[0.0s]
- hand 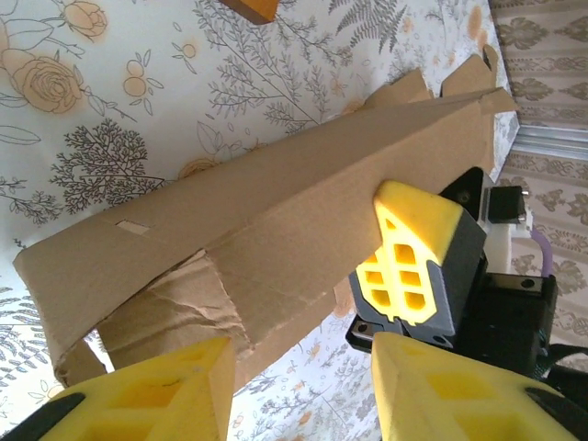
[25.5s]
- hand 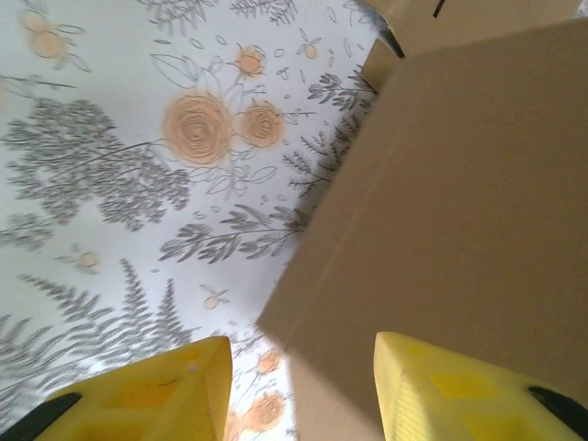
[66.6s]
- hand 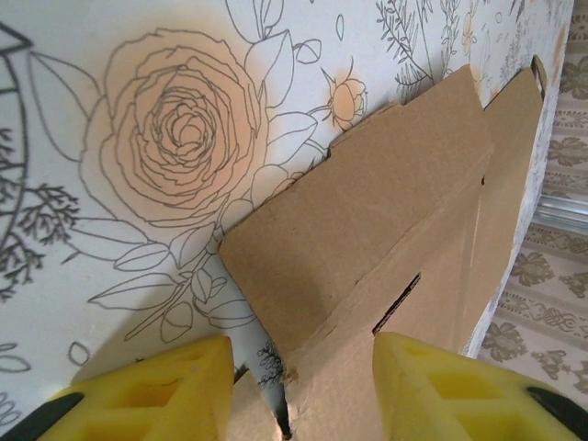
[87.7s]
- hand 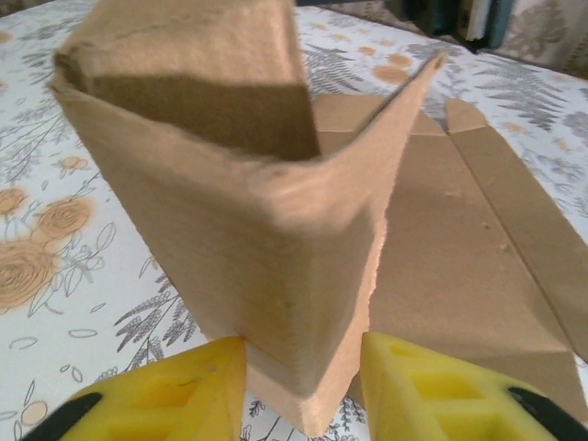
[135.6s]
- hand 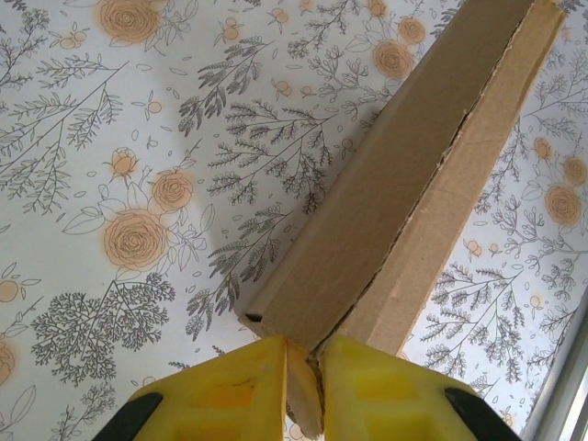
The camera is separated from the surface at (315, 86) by 29.4 cm.
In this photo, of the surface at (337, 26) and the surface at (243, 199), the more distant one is the surface at (337, 26).
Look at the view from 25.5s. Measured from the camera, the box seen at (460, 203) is 15.5 cm away.
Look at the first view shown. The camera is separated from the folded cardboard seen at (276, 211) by 12.1 cm.
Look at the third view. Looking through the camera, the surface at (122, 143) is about 6.2 cm away.
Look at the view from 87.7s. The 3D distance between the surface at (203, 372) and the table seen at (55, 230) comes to 18.3 cm.
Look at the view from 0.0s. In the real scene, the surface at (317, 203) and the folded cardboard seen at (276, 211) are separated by 1.8 cm, point to point.
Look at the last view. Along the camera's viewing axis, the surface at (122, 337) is 22.3 cm out.
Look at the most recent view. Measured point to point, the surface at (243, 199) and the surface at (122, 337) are 11.9 cm apart.
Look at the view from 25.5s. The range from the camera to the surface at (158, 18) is 18.7 cm.
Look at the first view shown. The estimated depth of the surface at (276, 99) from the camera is 28.4 cm.
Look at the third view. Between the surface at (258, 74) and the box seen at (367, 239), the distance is 6.0 cm.
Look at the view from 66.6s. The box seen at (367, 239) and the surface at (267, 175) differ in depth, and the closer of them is the surface at (267, 175).
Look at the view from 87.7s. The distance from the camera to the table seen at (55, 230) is 20.6 cm.
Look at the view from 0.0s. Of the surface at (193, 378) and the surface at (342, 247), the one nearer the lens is the surface at (193, 378).
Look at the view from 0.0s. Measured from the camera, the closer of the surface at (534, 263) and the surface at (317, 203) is the surface at (317, 203).
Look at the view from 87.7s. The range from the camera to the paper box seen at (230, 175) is 5.2 cm.
